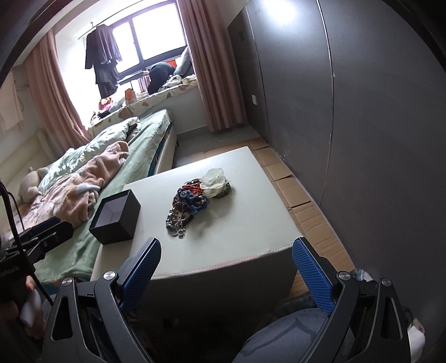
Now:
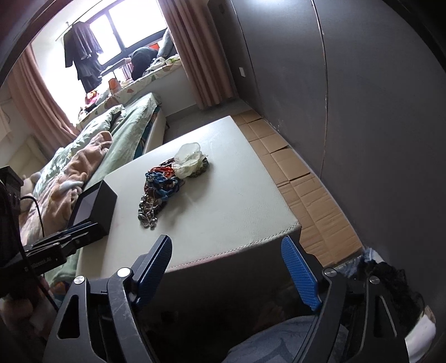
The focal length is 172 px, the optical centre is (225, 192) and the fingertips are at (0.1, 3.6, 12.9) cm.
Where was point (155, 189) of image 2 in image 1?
[186, 204]
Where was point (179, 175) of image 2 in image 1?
[206, 195]
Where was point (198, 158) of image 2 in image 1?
[223, 182]
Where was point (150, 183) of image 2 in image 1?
[182, 198]
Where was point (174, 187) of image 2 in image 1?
[202, 204]
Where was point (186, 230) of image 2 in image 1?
[213, 240]
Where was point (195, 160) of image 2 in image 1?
[220, 184]
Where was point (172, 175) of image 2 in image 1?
[199, 194]
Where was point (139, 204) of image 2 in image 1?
[168, 215]
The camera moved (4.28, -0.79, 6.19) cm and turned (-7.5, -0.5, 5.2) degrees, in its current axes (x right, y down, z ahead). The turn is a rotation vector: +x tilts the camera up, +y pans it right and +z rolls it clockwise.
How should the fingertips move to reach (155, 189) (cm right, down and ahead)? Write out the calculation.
Match in image 1: (186, 204)
Lens distortion: too large to triangulate
Depth ~ 28.5 cm
Right of the camera ~ -12.3 cm
Down from the camera ~ -0.6 cm
From the fingertips = (right, down, depth) - fingertips = (-12.3, -0.6, 28.5) - (0.1, 3.6, 12.9) = (-12.4, -4.2, 15.6) cm
Is that point where the fingertips would close? no
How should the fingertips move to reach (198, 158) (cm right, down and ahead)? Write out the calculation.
Match in image 1: (223, 182)
Lens distortion: small
With the camera's turn undone = (223, 182) rotated by (7.5, 0.5, -5.2) degrees = (223, 159)
Parallax in x = 223 - 198 = 25 px
Pixels from centre = 223 - 225 = -2 px
Depth = (focal length * move right - pixels from centre * move ahead) / parallax = (172 * 4.28 - (-2) * 6.19) / 25 = (736.16 - (-12.38)) / 25 = 748.54 / 25 = 29.9 cm
Right of the camera ~ -4.9 cm
Down from the camera ~ -6.0 cm
From the fingertips = (right, down, depth) - fingertips = (-4.9, -6.0, 29.9) - (0.1, 3.6, 12.9) = (-5.0, -9.6, 17.0) cm
Is that point where the fingertips would close? no
